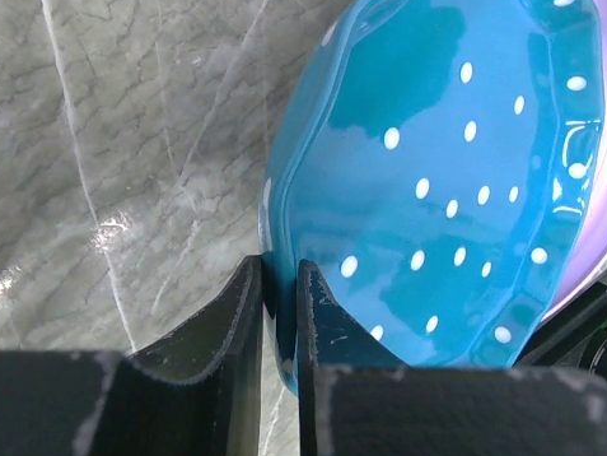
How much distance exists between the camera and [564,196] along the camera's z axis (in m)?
0.229

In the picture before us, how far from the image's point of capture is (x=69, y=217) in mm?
196

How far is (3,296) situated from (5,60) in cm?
9.1

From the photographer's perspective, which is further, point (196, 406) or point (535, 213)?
point (535, 213)

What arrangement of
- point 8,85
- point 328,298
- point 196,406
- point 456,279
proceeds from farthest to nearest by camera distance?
1. point 456,279
2. point 8,85
3. point 328,298
4. point 196,406

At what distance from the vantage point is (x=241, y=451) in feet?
0.304

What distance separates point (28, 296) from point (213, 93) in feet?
0.362

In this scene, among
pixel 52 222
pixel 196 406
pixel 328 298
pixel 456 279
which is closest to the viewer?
pixel 196 406

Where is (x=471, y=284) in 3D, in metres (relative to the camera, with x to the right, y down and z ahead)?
(0.077, 0.026, 0.230)

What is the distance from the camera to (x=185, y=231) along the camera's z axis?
0.709 ft

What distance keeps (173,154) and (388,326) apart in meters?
0.113

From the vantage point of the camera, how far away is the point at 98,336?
21.8cm

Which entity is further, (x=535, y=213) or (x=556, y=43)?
(x=535, y=213)

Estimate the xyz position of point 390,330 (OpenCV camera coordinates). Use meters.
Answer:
(0.036, 0.043, 0.209)

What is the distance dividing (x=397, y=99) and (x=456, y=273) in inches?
3.46

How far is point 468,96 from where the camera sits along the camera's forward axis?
192 millimetres

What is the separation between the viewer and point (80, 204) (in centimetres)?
19.6

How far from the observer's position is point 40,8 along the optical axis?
16.7 centimetres

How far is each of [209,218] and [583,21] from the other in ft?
0.566

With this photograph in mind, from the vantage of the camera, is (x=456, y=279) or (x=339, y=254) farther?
(x=456, y=279)

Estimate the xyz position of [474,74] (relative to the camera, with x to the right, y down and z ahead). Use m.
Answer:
(0.066, -0.059, 0.190)

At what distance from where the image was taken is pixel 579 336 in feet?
1.127

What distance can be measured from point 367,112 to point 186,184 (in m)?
0.084
